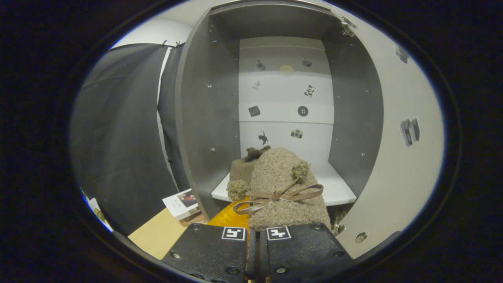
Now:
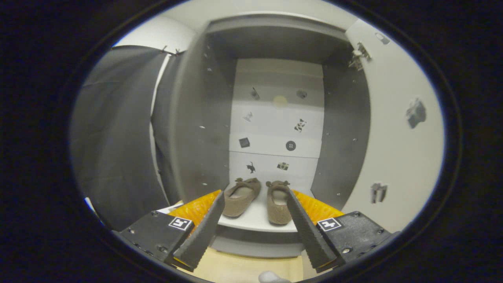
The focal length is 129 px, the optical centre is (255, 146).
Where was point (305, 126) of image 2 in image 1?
[315, 92]
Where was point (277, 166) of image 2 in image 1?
[291, 134]
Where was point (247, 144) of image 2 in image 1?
[257, 113]
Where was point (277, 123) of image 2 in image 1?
[286, 90]
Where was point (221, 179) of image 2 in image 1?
[232, 150]
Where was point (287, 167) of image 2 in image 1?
[302, 135]
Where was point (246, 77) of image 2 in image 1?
[250, 52]
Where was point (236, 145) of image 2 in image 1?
[246, 114]
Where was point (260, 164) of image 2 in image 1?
[272, 133]
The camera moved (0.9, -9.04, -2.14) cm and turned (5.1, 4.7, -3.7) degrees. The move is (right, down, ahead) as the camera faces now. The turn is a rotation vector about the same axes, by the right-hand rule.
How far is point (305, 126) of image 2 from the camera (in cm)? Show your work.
In image 1: (315, 92)
Lens distortion: too large to triangulate
Depth by eye ≈ 45.1 cm
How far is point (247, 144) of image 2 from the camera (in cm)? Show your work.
In image 1: (257, 113)
Lens distortion: too large to triangulate
Depth by eye ≈ 49.0 cm
